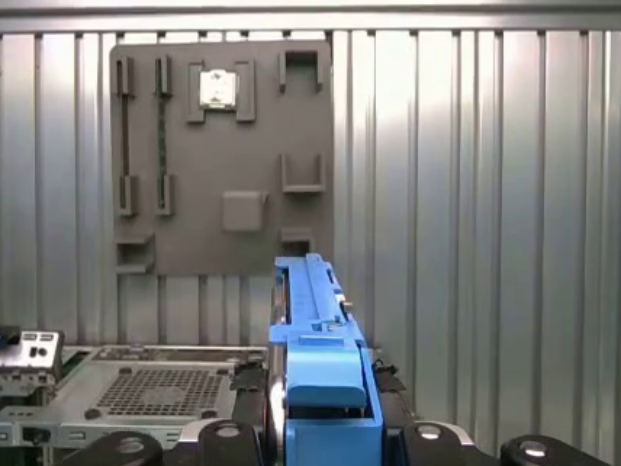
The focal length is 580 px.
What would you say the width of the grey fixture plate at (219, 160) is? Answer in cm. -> 20.5 cm.
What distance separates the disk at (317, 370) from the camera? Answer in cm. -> 12.3 cm.
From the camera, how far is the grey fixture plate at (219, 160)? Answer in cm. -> 53.9 cm.
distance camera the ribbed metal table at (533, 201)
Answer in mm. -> 539 mm.
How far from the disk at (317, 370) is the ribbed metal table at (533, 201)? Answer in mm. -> 480 mm.
